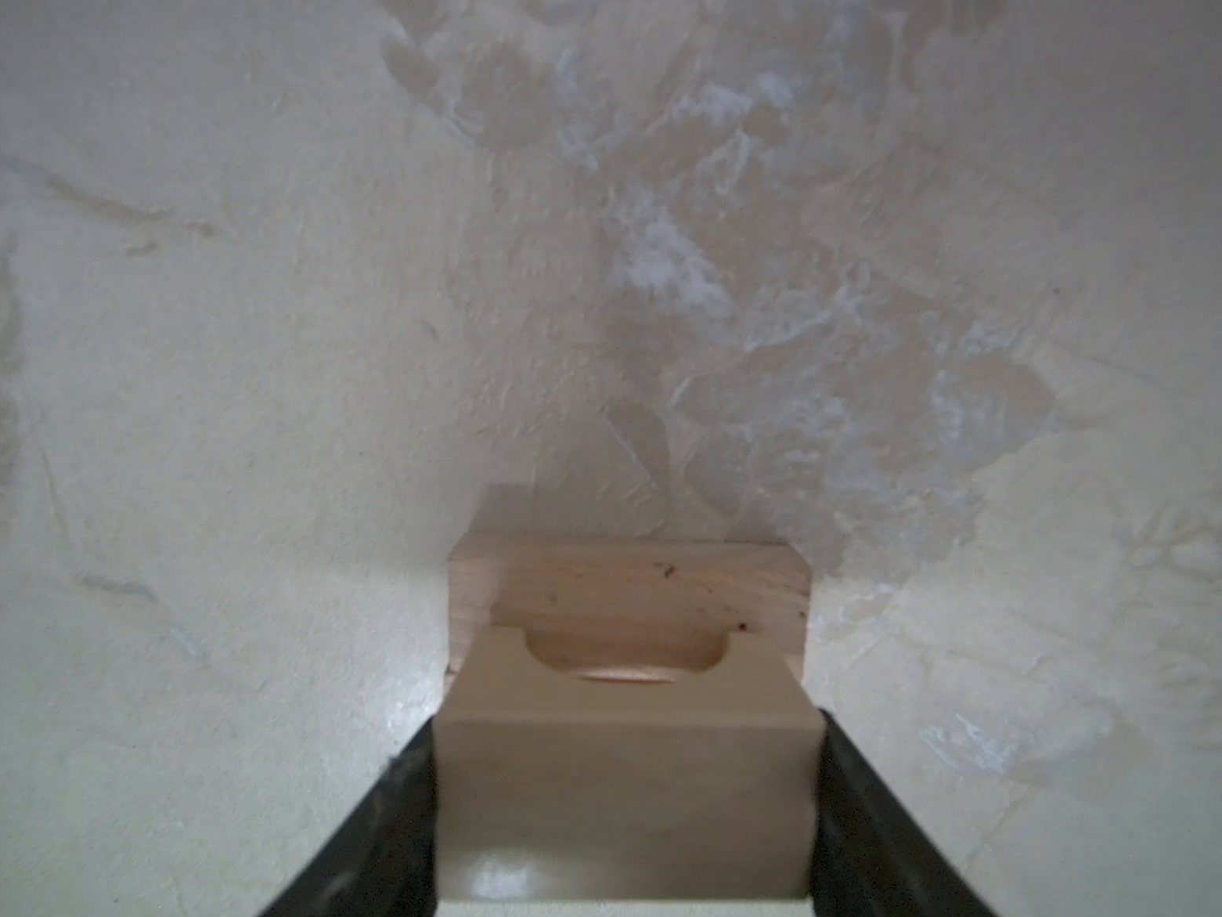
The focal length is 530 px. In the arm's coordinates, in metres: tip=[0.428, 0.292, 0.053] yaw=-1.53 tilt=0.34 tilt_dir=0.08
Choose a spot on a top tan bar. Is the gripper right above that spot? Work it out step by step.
Top tan bar: pixel (623, 760)
Where the gripper would land: (619, 752)
Gap right in the picture ≈ 0.001 m
Gap up in the picture ≈ 0.009 m
Picture right, in the arm's axes = (cos(yaw), sin(yaw)) = (cos(-1.53), sin(-1.53)) = (0.041, -0.999)
Picture up, in the arm's axes = (-sin(yaw), cos(yaw)) = (0.999, 0.041)
Move = gap right · picture right + gap up · picture up = 0.001 · (0.041, -0.999) + 0.009 · (0.999, 0.041) = (0.009, -0.001) m
New position = tip + move = (0.428, 0.292) + (0.009, -0.001) = (0.437, 0.291) m
Length of the move = √(0.009² + (-0.001)²) = 0.009 m
Lined up (within 0.02 m)? 0.009 < 0.02, so yes
